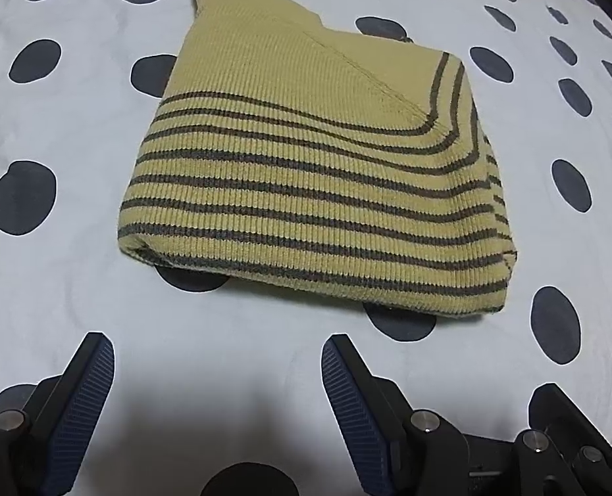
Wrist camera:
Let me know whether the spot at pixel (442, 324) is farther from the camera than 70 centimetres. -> No.
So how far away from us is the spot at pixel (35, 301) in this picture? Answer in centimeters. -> Around 22.0 centimetres.
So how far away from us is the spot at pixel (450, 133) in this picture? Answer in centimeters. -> Around 27.1 centimetres.
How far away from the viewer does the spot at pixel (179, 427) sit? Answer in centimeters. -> Around 21.1 centimetres.
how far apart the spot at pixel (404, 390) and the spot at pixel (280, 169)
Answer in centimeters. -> Around 15.9 centimetres.
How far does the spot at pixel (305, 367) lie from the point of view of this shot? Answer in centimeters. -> Around 24.1 centimetres.
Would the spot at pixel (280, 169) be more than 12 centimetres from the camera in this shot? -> Yes.
